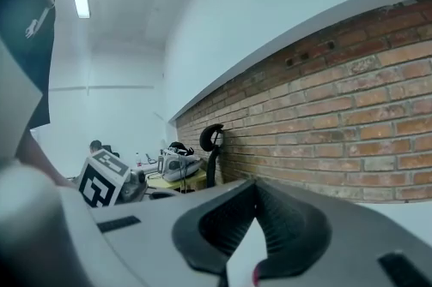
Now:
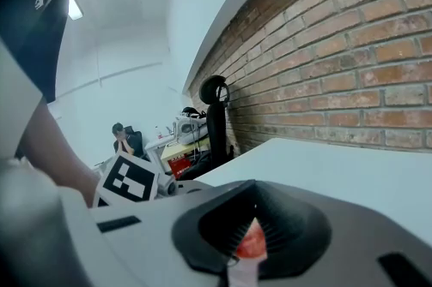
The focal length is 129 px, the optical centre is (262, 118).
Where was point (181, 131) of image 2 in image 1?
[168, 168]
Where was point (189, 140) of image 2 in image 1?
[175, 177]
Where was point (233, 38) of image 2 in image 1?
[236, 90]
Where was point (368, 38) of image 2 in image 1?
[356, 121]
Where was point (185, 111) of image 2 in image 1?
[172, 146]
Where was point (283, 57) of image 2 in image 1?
[283, 121]
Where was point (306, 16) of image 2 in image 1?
[308, 92]
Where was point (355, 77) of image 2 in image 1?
[343, 148]
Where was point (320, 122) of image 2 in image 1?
[311, 179]
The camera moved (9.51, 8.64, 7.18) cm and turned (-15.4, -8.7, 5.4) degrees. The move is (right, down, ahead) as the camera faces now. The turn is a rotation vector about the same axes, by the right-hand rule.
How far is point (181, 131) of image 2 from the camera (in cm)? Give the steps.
In image 1: (168, 168)
Lens distortion: too large to triangulate
Depth ≈ 94.7 cm
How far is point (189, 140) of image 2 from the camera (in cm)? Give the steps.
In image 1: (175, 177)
Lens distortion: too large to triangulate
Depth ≈ 96.9 cm
